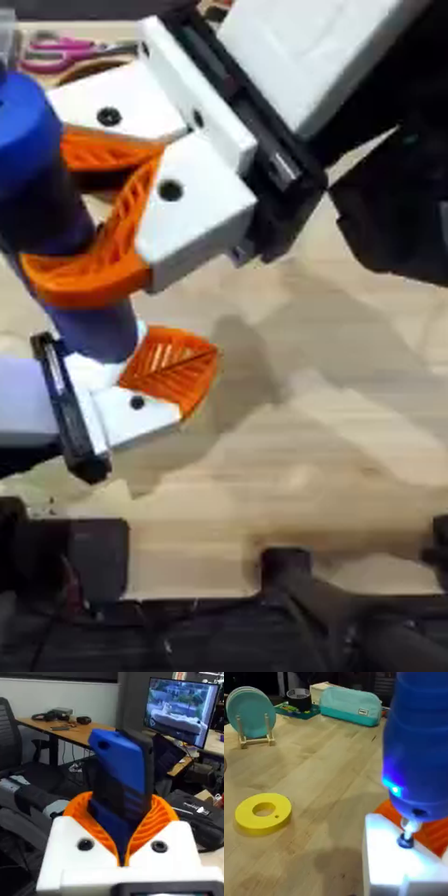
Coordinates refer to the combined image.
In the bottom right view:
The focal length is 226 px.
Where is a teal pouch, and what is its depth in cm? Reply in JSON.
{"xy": [343, 703], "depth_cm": 77.5}
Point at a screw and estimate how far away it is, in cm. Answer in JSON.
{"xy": [407, 840], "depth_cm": 12.6}
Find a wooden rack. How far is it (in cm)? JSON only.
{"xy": [243, 742], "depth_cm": 57.4}
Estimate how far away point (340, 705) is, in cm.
77.9
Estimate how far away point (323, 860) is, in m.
0.328
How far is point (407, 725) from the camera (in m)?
0.103
